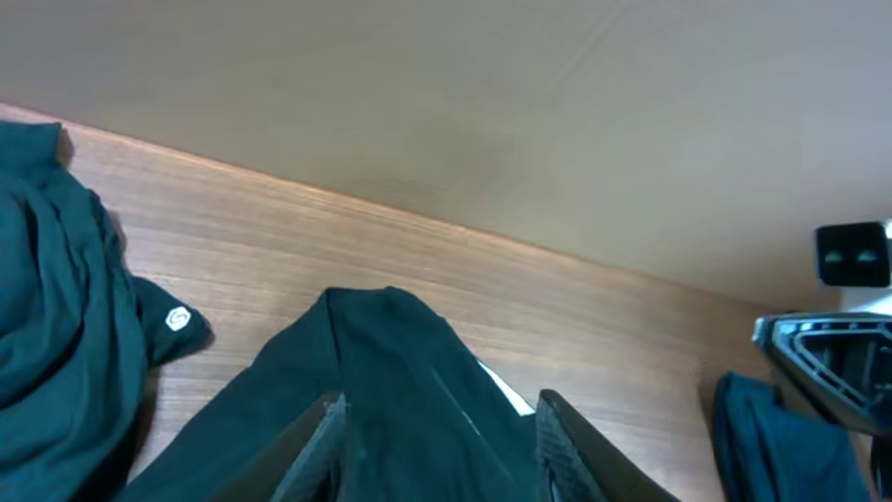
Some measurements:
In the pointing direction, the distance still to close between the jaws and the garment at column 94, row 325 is 20.1 centimetres.
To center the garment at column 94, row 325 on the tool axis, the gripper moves 26.0 centimetres left and 12.2 centimetres down.
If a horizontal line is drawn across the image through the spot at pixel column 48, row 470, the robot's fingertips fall above it.
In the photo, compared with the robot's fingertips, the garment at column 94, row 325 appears higher.
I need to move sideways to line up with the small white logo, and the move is 22.8 centimetres left.
